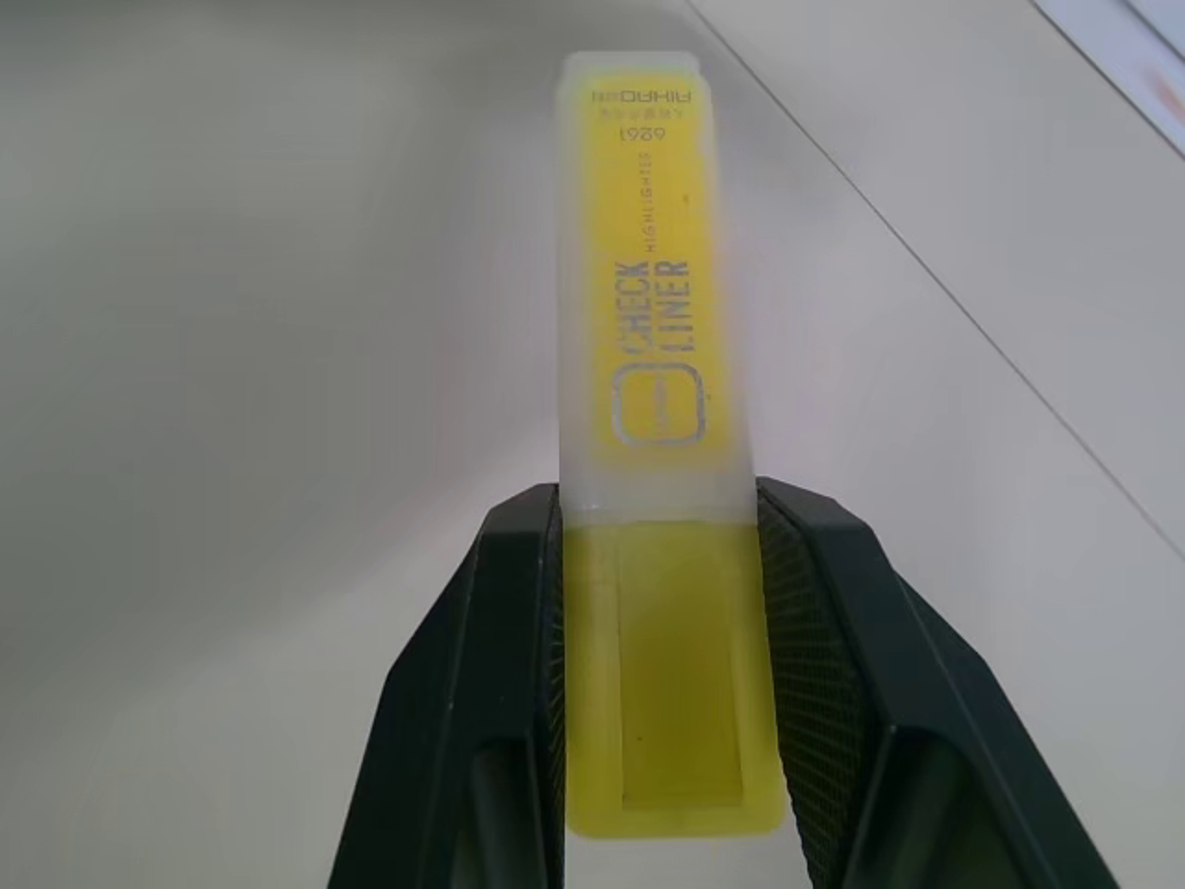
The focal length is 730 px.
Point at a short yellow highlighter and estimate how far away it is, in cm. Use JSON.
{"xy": [673, 732], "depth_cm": 7.9}
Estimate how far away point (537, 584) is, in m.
0.07
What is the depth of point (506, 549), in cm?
7.5
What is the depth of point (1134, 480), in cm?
25.0
